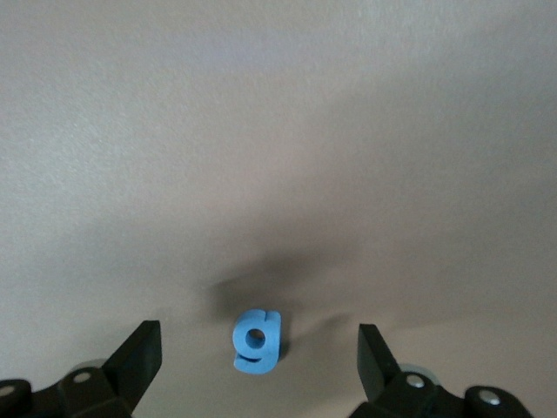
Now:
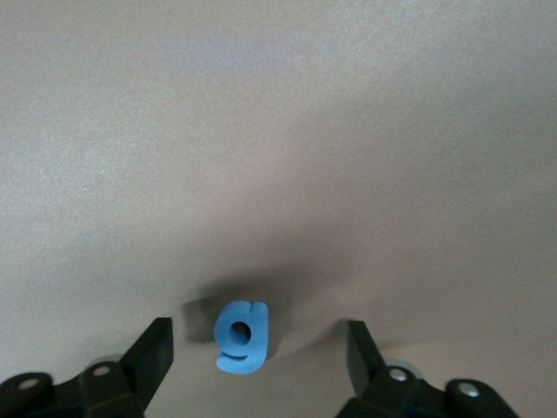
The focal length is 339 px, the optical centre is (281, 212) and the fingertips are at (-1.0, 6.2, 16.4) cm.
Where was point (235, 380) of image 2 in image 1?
[250, 377]
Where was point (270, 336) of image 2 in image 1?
[282, 334]
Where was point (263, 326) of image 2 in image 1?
[276, 331]
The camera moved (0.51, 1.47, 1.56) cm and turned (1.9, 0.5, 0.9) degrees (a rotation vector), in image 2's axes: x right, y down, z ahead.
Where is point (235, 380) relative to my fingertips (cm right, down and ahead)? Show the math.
In image 1: (250, 377)
Lens distortion: small
Without the rotation = (250, 377) rotated by (-1.9, -0.5, -0.9) degrees = (249, 392)
Shift in x = 249 − 235 = 14 px
Pixels from centre = 249 − 281 = -32 px
Depth = (focal length × move right − pixels from centre × move ahead) ÷ shift = (339 × 0.51 − (-32) × 1.56) ÷ 14 = (172.89 − (-49.92)) ÷ 14 = 222.81 ÷ 14 = 15.9 cm
Right of the camera = (x − centre x) × depth ÷ focal length = (235 − 281) × 15.9 ÷ 339 = -2.2 cm
Down from the camera = (y − centre y) × depth ÷ focal length = (380 − 212) × 15.9 ÷ 339 = 7.9 cm
Offset = (right, down, depth) − fingertips = (-2.2, 7.9, 15.9) − (-1.0, 6.2, 16.4) = (-1.2, 1.7, -0.5) cm
Between the fingers? maybe
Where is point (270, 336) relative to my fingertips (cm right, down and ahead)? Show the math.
In image 1: (282, 334)
Lens distortion: small
Without the rotation = (282, 334) rotated by (-1.9, -0.5, -0.9) degrees = (281, 347)
Shift in x = 281 − 270 = 11 px
Pixels from centre = 281 − 281 = 0 px
Depth = (focal length × move right − pixels from centre × move ahead) ÷ shift = (339 × 0.51 − 0 × 1.56) ÷ 11 = (172.89 − 0) ÷ 11 = 172.89 ÷ 11 = 15.7 cm
Right of the camera = (x − centre x) × depth ÷ focal length = (270 − 281) × 15.7 ÷ 339 = -0.5 cm
Down from the camera = (y − centre y) × depth ÷ focal length = (336 − 212) × 15.7 ÷ 339 = 5.7 cm
Offset = (right, down, depth) − fingertips = (-0.5, 5.7, 15.7) − (-1.0, 6.2, 16.4) = (0.5, -0.5, -0.7) cm
Between the fingers? yes
